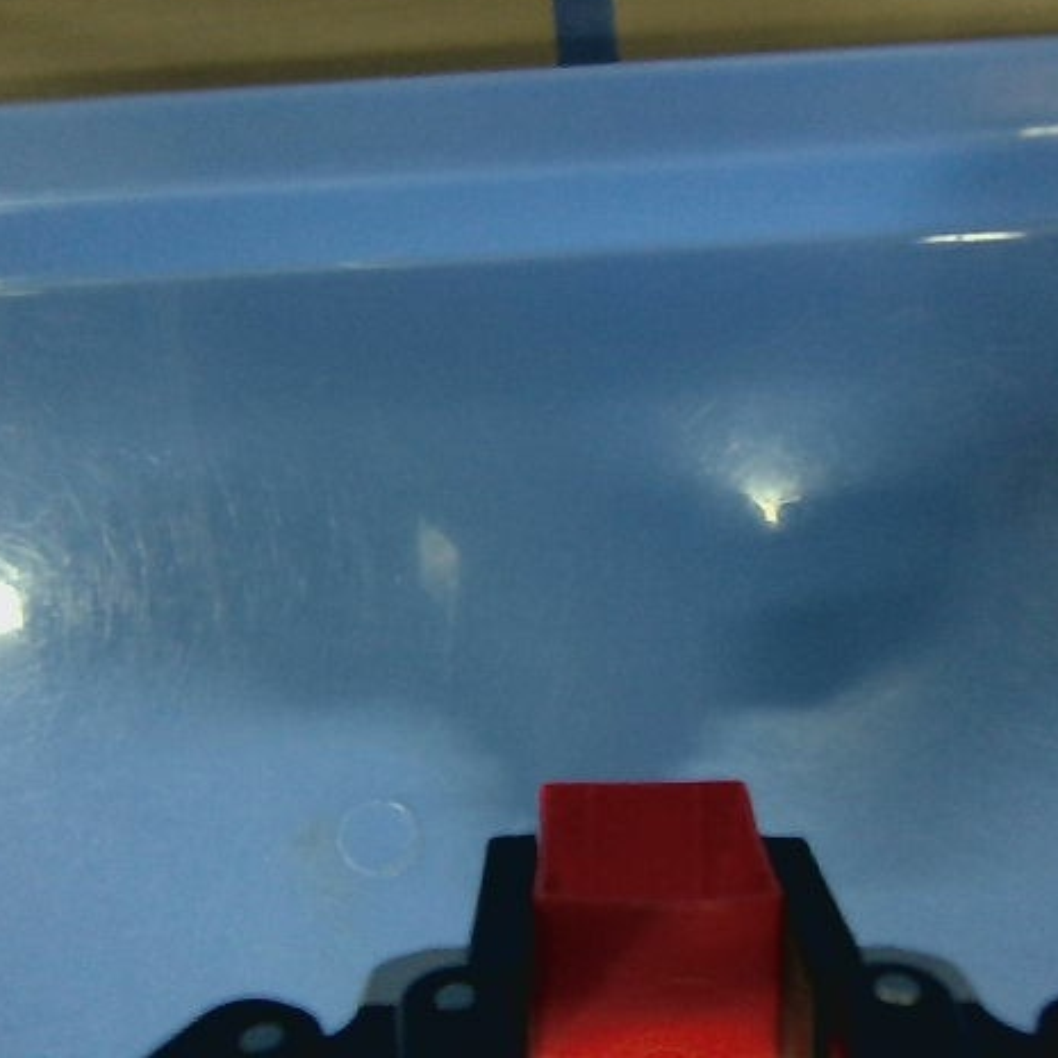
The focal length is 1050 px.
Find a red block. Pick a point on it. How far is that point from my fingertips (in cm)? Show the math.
Where the fingertips would meet: pixel (658, 894), depth ≈ 16.0 cm
Red block: pixel (658, 920), depth ≈ 13.3 cm
Forward = object depth - fingertip depth = 13.3 - 16.0 = -2.7 cm
Right of the fingertips ≈ -0.2 cm
Down from the fingertips ≈ -0.7 cm
Distance = √(forward² + right² + down²) = √((-2.7)² + (-0.2)² + (-0.7)²) = 2.8 cm
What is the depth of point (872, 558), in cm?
19.2
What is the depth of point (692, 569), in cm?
19.3
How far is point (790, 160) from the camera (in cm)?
16.5
